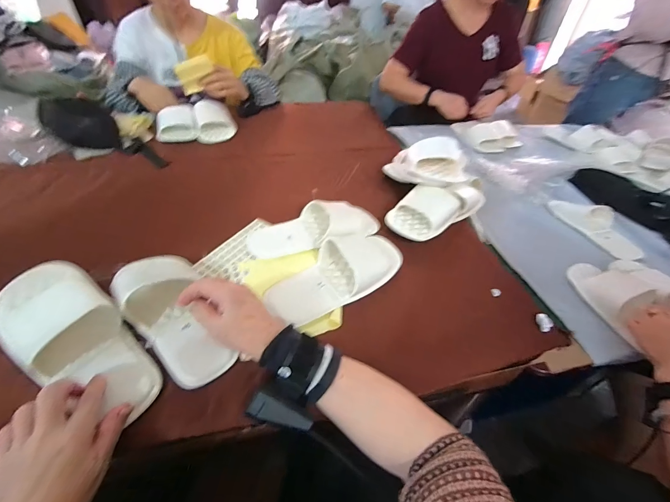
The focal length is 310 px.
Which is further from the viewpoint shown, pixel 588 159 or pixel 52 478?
pixel 588 159

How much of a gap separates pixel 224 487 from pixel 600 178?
1.12 metres

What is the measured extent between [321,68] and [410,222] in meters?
1.70

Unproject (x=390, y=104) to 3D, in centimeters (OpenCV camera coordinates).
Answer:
(28.7, -75.7, 161.9)

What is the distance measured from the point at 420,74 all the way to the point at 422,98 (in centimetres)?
23.7

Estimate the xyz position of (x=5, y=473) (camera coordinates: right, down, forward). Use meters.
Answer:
(-0.277, 0.187, 0.263)

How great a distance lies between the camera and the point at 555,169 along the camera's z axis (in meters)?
1.04

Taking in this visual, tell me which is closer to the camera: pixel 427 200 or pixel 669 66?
pixel 427 200

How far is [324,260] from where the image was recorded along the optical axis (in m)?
0.50

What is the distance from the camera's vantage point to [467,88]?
4.566ft

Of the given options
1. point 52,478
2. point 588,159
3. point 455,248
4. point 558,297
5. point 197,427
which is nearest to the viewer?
point 52,478

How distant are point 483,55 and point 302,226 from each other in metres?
1.24

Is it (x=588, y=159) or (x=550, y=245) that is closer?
(x=550, y=245)

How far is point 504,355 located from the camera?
1.458 ft

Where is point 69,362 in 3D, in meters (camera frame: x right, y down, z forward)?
(-0.302, 0.127, 0.357)

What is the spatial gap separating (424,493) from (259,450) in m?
0.25

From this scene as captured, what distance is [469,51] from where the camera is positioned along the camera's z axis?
4.288 ft

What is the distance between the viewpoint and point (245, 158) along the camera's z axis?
0.80 meters

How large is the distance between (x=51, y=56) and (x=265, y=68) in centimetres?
140.5

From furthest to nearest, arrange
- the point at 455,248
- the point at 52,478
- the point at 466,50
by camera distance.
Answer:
the point at 466,50
the point at 455,248
the point at 52,478

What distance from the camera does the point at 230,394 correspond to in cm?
35.7

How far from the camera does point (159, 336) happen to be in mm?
392

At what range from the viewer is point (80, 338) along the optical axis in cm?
36.1
